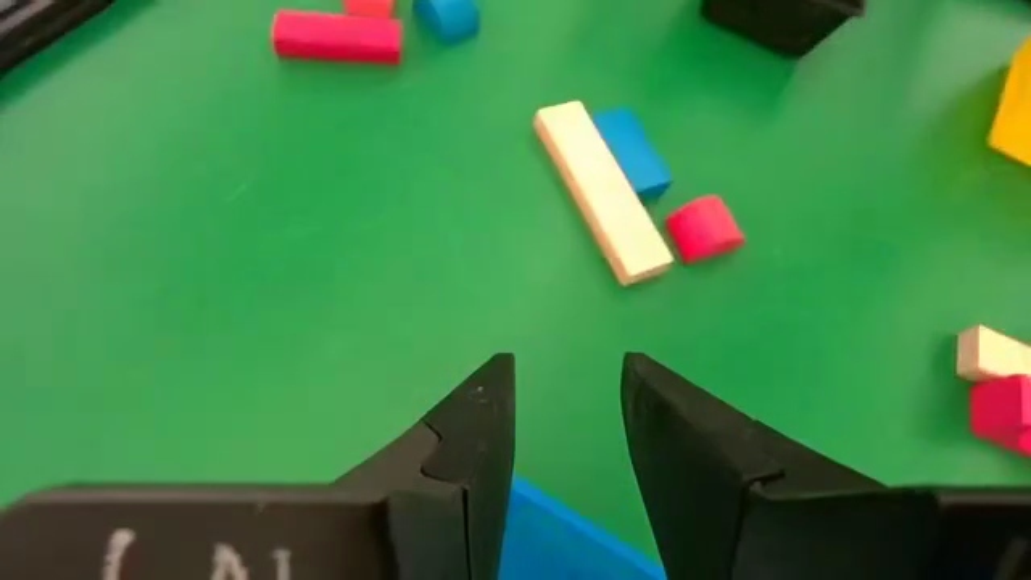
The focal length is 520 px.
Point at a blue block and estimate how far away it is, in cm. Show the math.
Pixel: (638, 160)
Opposite edges: (610, 111), (660, 194)
Size in pixels = √((660 - 610)² + (194 - 111)²) = 97 px
Actual size ≈ 6.2 cm
Distance from the camera = focal length · actual size / size in pixels = 520 · 6.2 / 97 = 33.2 cm
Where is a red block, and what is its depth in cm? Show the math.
Pixel: (313, 34)
Opposite edges: (272, 32), (401, 41)
Size in pixels = √((401 - 272)² + (41 - 32)²) = 129 px
Actual size ≈ 7.6 cm
Distance from the camera = focal length · actual size / size in pixels = 520 · 7.6 / 129 = 30.6 cm
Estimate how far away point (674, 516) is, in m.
0.080
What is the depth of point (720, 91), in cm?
36.8
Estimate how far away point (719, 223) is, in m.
0.295
